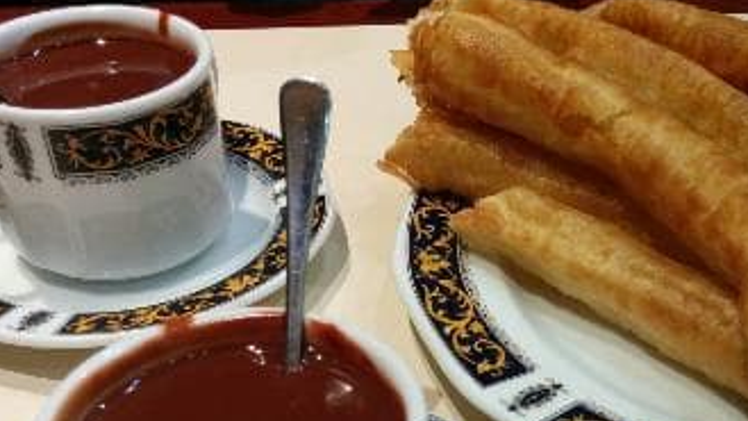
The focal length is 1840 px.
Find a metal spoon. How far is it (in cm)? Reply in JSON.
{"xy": [301, 192], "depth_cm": 45.7}
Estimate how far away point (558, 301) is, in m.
0.532
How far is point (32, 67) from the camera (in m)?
0.521
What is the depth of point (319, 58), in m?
0.679
